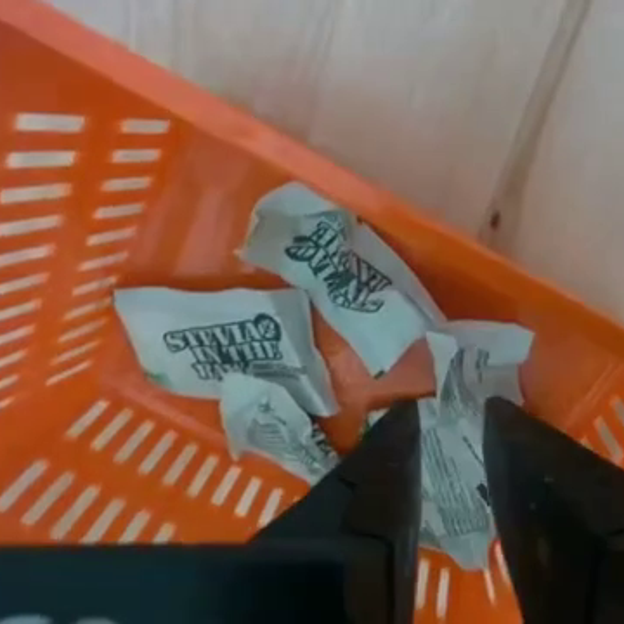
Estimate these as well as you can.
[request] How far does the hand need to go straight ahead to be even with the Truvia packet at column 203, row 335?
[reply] 3.9 centimetres.
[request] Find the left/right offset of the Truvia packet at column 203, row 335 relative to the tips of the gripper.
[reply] 6.0 centimetres left.
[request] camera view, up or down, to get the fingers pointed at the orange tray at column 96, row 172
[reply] Up.
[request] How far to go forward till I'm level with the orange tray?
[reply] 2.3 centimetres.
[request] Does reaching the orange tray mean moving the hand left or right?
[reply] Left.
